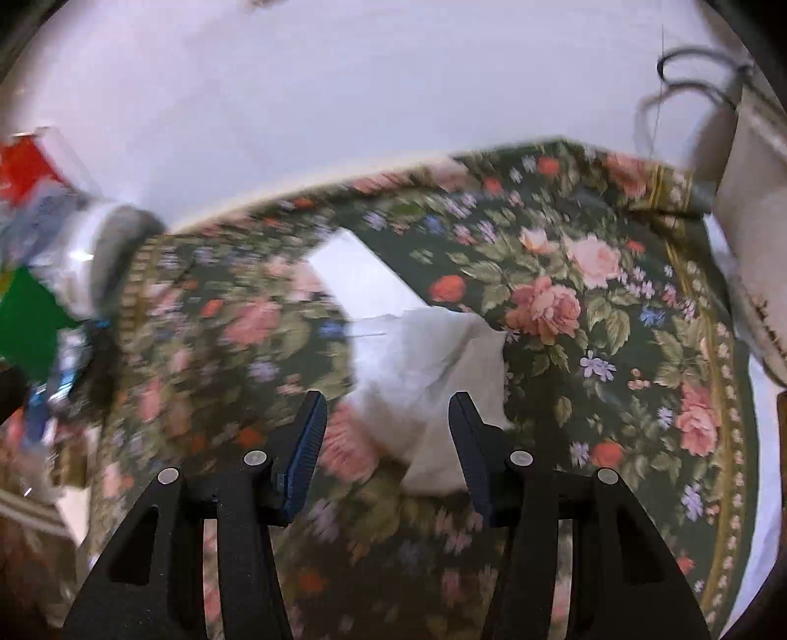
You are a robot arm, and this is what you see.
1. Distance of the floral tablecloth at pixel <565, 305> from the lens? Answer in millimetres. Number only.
194
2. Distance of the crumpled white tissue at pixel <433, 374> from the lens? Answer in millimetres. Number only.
185
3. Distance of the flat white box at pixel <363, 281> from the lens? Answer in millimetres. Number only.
235
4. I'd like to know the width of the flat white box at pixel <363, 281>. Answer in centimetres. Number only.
4.8
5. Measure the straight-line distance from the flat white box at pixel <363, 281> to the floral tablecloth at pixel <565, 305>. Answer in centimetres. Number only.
15.7
